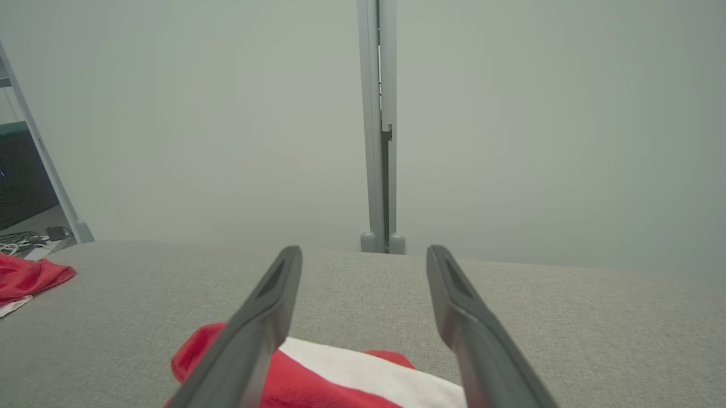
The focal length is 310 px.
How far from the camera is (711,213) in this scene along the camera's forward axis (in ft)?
1.940

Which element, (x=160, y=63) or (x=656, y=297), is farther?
(x=160, y=63)

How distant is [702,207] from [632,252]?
0.147 m

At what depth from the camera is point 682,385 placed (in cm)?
22.7

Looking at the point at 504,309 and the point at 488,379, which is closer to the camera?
the point at 488,379

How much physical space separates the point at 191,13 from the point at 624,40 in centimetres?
83.7

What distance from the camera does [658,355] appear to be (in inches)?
10.08

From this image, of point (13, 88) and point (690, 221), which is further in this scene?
point (13, 88)

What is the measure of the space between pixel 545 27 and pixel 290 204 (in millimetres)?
644

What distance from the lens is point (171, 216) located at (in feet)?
3.015

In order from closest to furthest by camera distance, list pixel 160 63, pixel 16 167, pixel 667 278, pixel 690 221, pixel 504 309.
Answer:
pixel 504 309 → pixel 667 278 → pixel 690 221 → pixel 160 63 → pixel 16 167

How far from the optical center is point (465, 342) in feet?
0.236

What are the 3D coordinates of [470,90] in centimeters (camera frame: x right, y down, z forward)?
(20.8, -21.9, 62.0)

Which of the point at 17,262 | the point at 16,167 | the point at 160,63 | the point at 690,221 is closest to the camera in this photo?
the point at 17,262

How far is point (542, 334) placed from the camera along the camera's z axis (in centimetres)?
28.5

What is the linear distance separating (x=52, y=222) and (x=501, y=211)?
2130mm

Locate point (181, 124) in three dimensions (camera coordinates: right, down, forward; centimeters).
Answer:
(-45.8, -20.0, 79.3)

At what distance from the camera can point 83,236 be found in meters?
1.000

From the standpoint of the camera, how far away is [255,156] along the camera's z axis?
2.561 ft

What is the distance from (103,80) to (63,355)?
78.3 cm

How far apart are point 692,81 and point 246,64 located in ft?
2.764

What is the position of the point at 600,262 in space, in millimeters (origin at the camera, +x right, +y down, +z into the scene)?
(526, 129, 679)

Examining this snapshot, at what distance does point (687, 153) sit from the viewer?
567 millimetres
